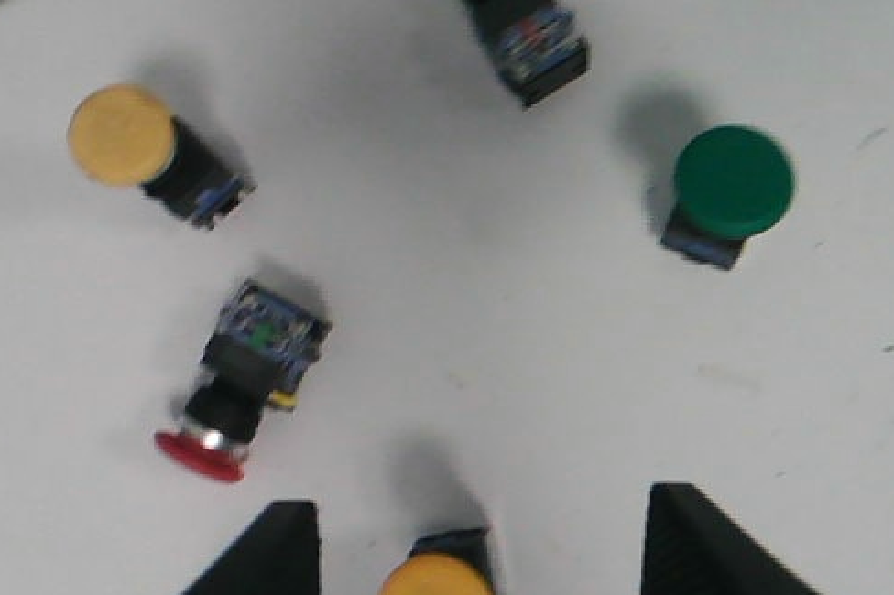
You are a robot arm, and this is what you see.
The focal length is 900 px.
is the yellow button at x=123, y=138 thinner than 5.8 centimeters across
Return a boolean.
True
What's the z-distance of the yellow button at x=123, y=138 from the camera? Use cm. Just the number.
31.6
